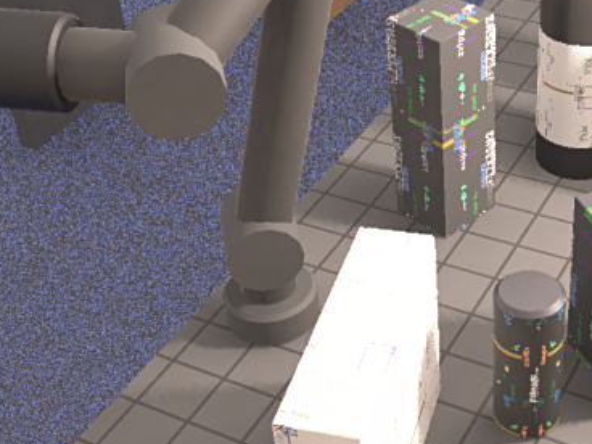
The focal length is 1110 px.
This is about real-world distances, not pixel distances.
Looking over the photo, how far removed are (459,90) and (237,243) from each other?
0.246 metres

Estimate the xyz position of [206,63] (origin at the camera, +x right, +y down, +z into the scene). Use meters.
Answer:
(-0.056, -0.100, 0.703)

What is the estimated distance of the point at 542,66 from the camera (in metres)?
1.074

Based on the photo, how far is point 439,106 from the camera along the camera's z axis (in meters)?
0.978

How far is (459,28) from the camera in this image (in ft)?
3.128

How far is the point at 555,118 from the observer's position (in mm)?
1089

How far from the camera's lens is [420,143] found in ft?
3.370

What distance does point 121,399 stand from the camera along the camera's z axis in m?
0.947

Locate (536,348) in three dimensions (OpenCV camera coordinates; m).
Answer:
(0.175, 0.092, 0.799)

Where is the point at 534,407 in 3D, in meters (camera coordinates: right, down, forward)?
(0.182, 0.142, 0.837)

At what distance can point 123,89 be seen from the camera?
2.392ft

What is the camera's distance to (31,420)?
222.1 centimetres

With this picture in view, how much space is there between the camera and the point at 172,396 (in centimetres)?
94.3
